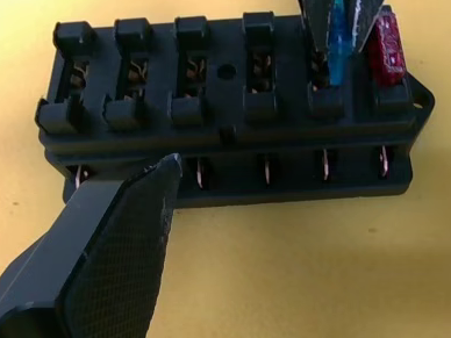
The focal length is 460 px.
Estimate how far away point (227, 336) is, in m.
0.111
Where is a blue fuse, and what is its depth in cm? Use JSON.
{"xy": [338, 35], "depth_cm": 9.7}
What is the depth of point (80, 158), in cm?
11.2
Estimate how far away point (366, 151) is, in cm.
12.0
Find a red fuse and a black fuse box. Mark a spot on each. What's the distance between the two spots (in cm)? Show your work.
Red fuse: pixel (385, 47), depth: about 10.6 cm
Black fuse box: pixel (230, 93), depth: about 11.2 cm
Gap in the image plane: about 3.8 cm
Depth gap = 11.2 - 10.6 = 0.6 cm
Straight-line distance = sqrt(gap in the image plane^2 + depth gap^2) = sqrt(3.8^2 + 0.6^2) = 3.8 cm
